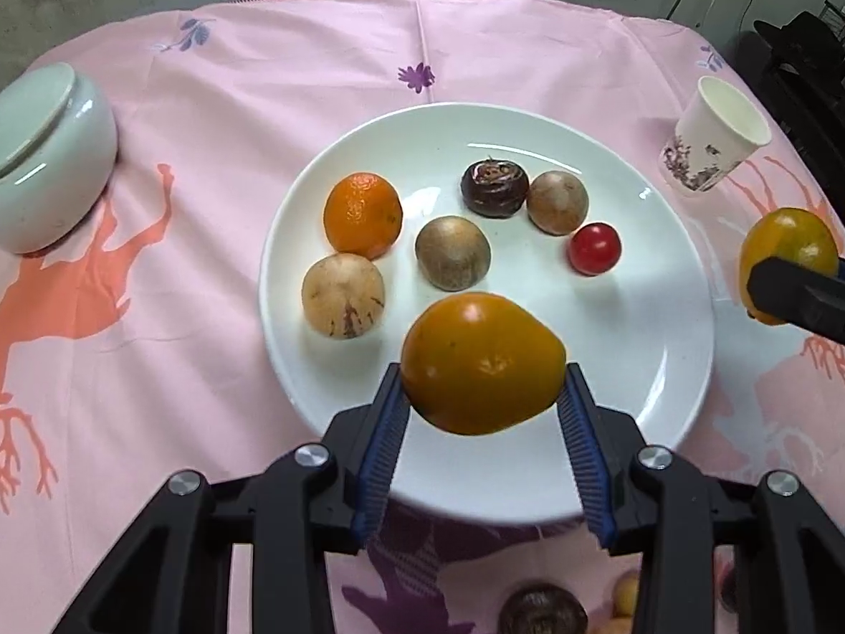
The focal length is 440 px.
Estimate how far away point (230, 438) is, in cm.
17.8
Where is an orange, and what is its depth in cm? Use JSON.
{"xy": [481, 361], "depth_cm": 9.9}
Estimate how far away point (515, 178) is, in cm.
27.0
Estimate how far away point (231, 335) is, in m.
0.20
